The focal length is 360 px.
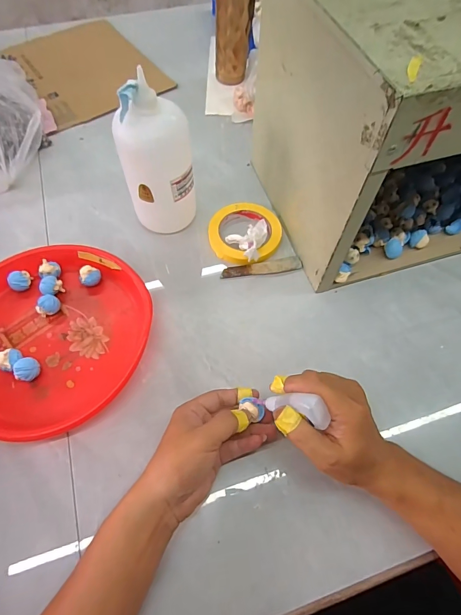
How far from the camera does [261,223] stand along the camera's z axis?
0.551m

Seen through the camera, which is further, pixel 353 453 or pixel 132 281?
pixel 132 281

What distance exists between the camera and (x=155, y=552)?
320 mm

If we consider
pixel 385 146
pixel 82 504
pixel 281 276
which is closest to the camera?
pixel 385 146

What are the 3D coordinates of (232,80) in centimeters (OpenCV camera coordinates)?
(0.4, -46.1, 72.7)

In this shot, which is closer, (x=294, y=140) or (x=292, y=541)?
(x=292, y=541)

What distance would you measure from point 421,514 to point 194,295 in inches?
13.99

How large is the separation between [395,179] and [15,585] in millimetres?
705

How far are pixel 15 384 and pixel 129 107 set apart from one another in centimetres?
35.3

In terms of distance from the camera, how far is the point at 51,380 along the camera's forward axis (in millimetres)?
438

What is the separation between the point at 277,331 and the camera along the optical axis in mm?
472

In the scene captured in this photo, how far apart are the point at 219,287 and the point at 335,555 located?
0.340 meters

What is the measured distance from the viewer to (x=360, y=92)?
0.307 metres

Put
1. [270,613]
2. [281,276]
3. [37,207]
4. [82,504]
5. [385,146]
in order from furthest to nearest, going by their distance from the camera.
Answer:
1. [37,207]
2. [281,276]
3. [82,504]
4. [270,613]
5. [385,146]

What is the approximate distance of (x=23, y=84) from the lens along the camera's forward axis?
57.0cm

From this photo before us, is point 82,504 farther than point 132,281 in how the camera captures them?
No

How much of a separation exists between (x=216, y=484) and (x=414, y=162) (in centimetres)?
38.3

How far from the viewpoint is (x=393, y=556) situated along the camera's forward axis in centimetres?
36.3

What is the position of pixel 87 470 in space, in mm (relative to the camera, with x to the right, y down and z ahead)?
(-158, 180, 395)

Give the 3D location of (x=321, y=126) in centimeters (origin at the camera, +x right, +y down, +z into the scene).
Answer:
(9.7, -19.3, 38.3)

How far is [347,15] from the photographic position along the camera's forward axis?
0.318m

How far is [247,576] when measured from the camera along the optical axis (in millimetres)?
354

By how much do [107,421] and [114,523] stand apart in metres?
0.130
